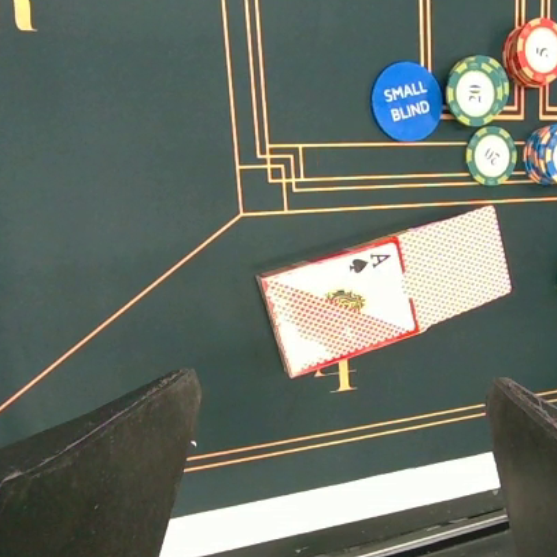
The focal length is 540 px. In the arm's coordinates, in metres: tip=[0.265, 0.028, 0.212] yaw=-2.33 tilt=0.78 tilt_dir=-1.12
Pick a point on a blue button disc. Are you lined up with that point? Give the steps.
Blue button disc: at (408, 99)
Going straight down, the gripper lands at: (248, 300)
Error right in the image ≈ 0.102 m
Error up in the image ≈ 0.126 m
Image right, in the arm's axes = (cos(yaw), sin(yaw)) = (cos(-2.33), sin(-2.33)) = (-0.688, -0.725)
Image up, in the arm's axes = (-sin(yaw), cos(yaw)) = (0.725, -0.688)
Move = error right × image right + error up × image up = 0.102 × (-0.688, -0.725) + 0.126 × (0.725, -0.688) = (0.021, -0.161) m
Goal = tip + move = (0.265, 0.028) + (0.021, -0.161) = (0.286, -0.133) m
Length of the move = √(0.021² + (-0.161)²) = 0.162 m
Lined up (within 0.02 m)? 0.162 ≥ 0.02, so no
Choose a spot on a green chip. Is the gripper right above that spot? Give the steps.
Green chip: at (490, 155)
Going straight down, the gripper lands at: (248, 300)
Error right in the image ≈ 0.166 m
Error up in the image ≈ 0.095 m
Image right, in the arm's axes = (cos(yaw), sin(yaw)) = (cos(-2.33), sin(-2.33)) = (-0.688, -0.725)
Image up, in the arm's axes = (-sin(yaw), cos(yaw)) = (0.725, -0.688)
Move = error right × image right + error up × image up = 0.166 × (-0.688, -0.725) + 0.095 × (0.725, -0.688) = (-0.045, -0.186) m
Goal = tip + move = (0.265, 0.028) + (-0.045, -0.186) = (0.220, -0.158) m
Length of the move = √((-0.045)² + (-0.186)²) = 0.191 m
Lined up (within 0.02 m)? 0.191 ≥ 0.02, so no
